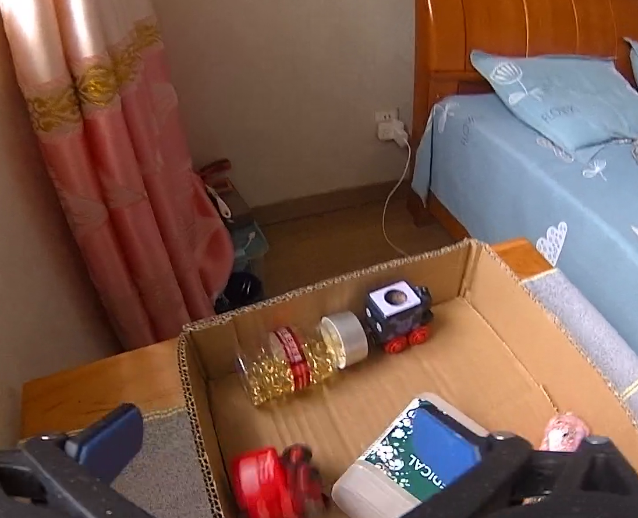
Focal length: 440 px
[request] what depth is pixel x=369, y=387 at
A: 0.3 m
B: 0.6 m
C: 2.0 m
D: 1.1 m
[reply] A
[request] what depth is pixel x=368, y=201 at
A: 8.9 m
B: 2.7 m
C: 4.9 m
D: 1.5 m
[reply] D
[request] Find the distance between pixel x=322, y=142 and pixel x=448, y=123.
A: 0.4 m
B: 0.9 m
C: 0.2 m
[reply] A
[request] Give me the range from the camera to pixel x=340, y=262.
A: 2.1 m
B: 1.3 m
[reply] B
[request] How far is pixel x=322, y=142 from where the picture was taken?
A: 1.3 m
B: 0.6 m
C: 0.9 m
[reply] A
